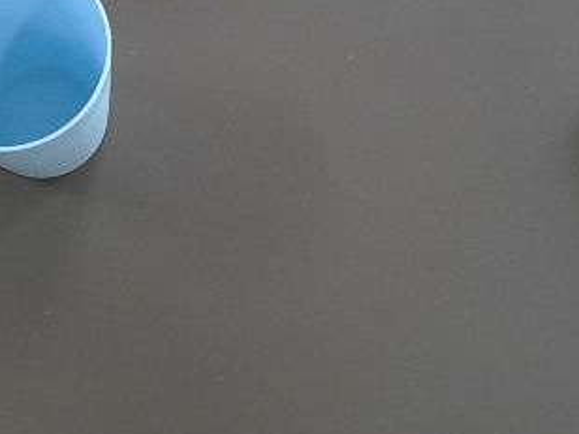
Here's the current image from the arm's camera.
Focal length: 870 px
The straight-line distance between the surface at (8, 93) and the blue cup at (6, 61) is 0.6 inches.
The straight-line distance between the surface at (61, 190) and the surface at (529, 66) is 8.7 inches.
The straight-line distance between the surface at (138, 403) and the surface at (34, 108) is 5.5 inches.
The straight-line distance between the surface at (179, 168) and the surface at (384, 81) is 4.0 inches.
Looking through the camera, the surface at (8, 93) is about 15.2 inches away.
The camera's distance to the blue cup at (6, 61) comes out to 14.8 inches.
